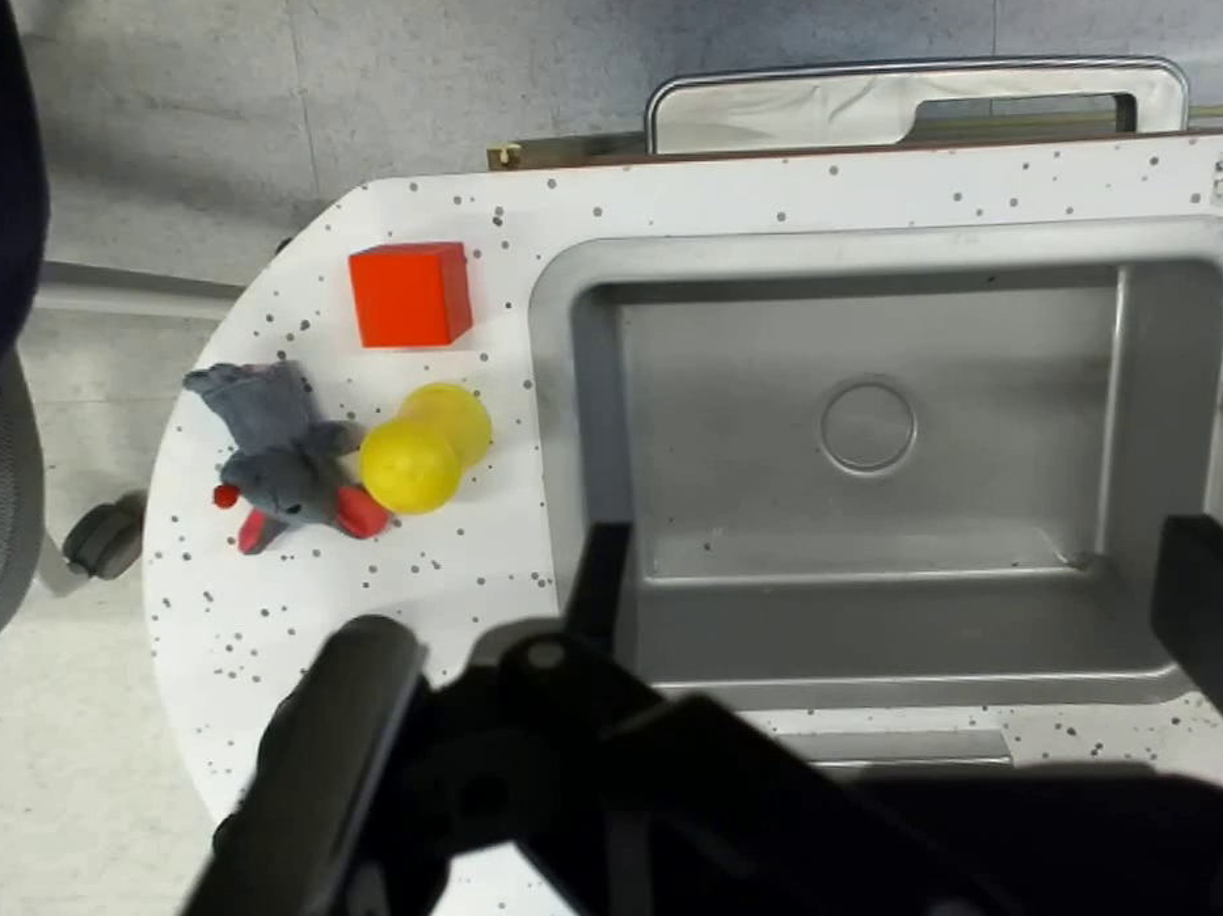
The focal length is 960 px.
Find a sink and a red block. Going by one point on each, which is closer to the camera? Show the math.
Sink: pixel (871, 688), depth: about 37.6 cm
Red block: pixel (410, 294), depth: about 30.5 cm
Comparison: 30.5 < 37.6
Answer: red block
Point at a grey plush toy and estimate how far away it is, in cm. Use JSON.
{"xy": [278, 459], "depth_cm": 32.4}
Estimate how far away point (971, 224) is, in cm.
32.2
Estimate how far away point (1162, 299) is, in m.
0.368
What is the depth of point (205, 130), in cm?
86.6
